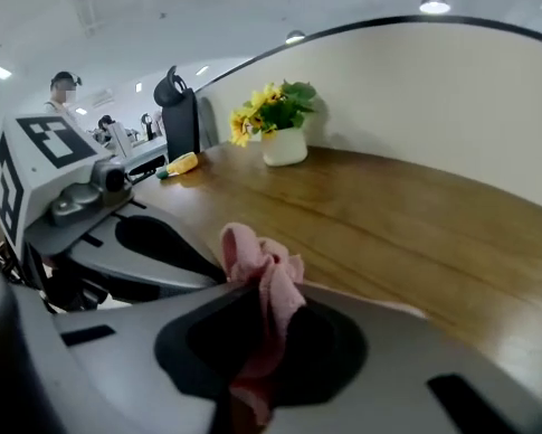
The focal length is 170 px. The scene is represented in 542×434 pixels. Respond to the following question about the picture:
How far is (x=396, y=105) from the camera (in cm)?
22.8

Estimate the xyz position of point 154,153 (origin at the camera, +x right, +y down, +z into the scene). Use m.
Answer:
(-0.885, -0.458, 1.068)

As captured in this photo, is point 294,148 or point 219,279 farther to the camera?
point 294,148

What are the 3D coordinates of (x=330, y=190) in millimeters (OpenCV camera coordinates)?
(93, -40, 255)

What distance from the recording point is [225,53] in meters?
2.937

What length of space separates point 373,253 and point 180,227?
0.191m

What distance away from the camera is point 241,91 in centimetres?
48.8

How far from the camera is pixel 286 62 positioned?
0.319 meters

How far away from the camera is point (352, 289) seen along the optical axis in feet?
0.456

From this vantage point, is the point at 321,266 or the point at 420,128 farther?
the point at 420,128

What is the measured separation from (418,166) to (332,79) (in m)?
0.251

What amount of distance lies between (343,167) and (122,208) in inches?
13.37

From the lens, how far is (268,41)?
124.23 inches

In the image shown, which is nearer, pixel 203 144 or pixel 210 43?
pixel 203 144

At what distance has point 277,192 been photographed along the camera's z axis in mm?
281

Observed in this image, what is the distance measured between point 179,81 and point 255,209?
3.065 ft

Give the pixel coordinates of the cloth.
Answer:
(248, 246)

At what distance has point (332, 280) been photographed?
15.0 cm
